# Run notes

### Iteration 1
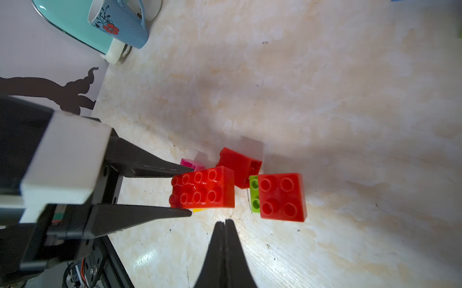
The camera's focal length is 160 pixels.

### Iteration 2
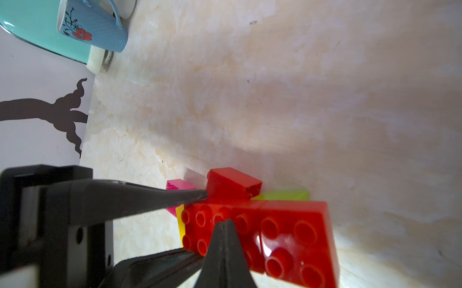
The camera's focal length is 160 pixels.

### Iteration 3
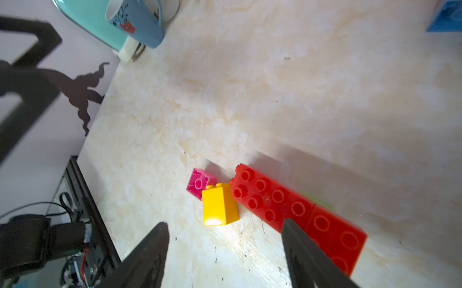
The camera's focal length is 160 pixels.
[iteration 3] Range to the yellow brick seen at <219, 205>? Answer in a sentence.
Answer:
From the lens, the yellow brick seen at <219, 205> is about 189 mm away.
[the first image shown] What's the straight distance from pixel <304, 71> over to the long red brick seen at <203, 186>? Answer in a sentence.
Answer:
From pixel <304, 71> to the long red brick seen at <203, 186> it is 164 mm.
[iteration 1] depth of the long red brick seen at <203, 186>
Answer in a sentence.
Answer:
The long red brick seen at <203, 186> sits 147 mm from the camera.
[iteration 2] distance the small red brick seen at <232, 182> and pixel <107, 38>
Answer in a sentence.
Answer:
Pixel <107, 38> lies at a distance from the small red brick seen at <232, 182> of about 402 mm.
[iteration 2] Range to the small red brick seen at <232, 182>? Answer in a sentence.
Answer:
The camera sees the small red brick seen at <232, 182> at a depth of 134 mm.
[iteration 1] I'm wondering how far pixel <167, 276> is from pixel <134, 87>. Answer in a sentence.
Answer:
The actual distance between pixel <134, 87> and pixel <167, 276> is close to 380 mm.
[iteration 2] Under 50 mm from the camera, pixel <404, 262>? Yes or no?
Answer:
no
